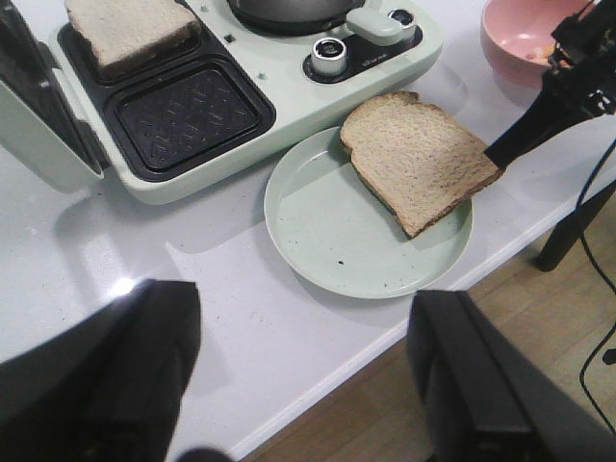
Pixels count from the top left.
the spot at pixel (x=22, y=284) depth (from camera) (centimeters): 40.8
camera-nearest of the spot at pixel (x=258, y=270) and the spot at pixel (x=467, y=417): spot at pixel (x=467, y=417)
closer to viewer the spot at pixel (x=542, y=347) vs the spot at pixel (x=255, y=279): spot at pixel (x=255, y=279)
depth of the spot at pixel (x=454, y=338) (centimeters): 9.2
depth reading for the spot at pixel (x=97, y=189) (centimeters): 45.9
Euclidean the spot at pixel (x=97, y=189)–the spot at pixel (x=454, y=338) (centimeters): 43.7
